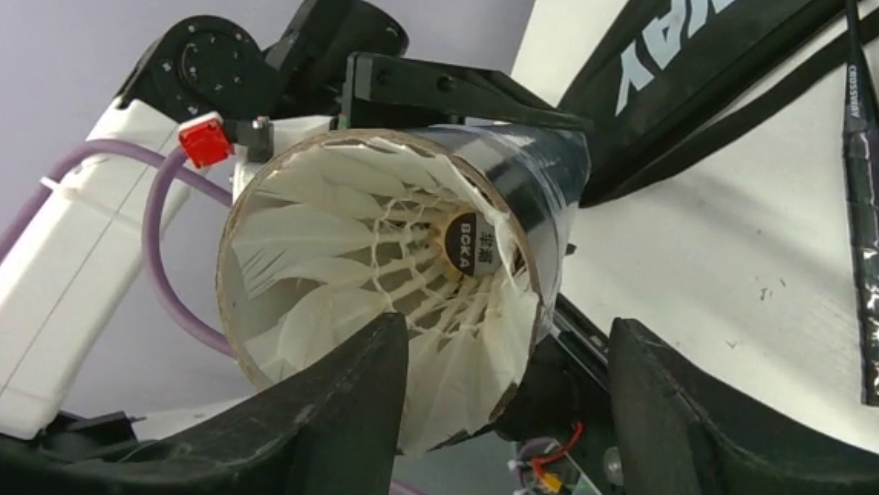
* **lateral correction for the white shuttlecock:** left
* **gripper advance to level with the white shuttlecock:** 28 millimetres
